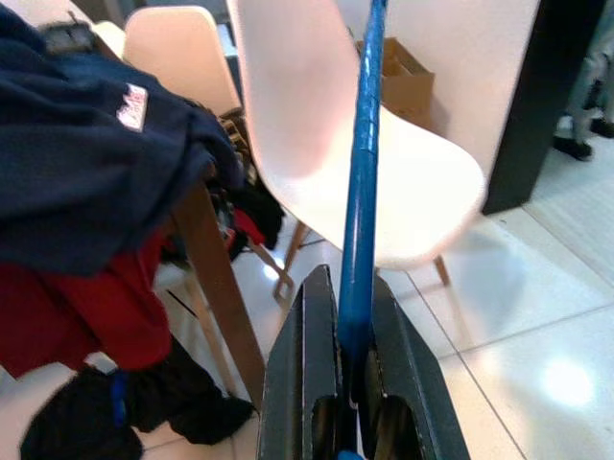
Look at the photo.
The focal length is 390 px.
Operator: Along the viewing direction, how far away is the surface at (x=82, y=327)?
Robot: 34.8 cm
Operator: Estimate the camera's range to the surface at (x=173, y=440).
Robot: 87.7 cm
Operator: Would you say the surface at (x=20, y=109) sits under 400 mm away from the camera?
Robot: Yes
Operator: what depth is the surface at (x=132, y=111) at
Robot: 36.7 cm
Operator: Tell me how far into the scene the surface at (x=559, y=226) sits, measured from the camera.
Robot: 122.2 cm
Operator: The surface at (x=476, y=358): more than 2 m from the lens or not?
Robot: No
